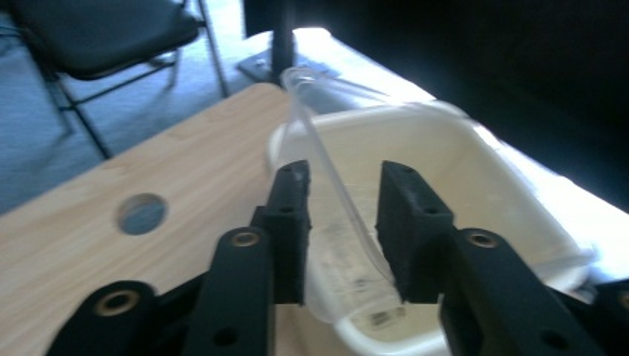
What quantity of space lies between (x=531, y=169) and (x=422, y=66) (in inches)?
20.26

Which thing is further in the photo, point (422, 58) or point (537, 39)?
point (422, 58)

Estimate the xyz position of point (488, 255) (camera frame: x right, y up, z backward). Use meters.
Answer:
(0.036, -0.016, -0.067)

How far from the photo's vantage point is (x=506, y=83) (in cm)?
98.9

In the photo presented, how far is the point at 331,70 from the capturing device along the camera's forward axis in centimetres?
150.6

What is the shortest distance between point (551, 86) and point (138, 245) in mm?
1089

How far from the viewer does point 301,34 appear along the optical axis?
5.440 feet

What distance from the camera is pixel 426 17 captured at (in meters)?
1.045

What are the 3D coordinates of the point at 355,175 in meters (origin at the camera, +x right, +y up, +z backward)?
(0.033, 0.002, -0.260)

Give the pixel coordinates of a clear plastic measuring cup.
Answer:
(337, 223)

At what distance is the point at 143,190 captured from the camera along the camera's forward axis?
0.343 metres

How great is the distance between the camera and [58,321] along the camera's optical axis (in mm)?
260

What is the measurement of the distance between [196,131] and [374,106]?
0.250 m

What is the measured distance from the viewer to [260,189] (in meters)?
0.360

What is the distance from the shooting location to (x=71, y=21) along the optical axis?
0.786m

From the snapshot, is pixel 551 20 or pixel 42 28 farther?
pixel 551 20

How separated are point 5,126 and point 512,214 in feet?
5.029

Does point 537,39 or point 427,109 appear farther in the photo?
point 537,39
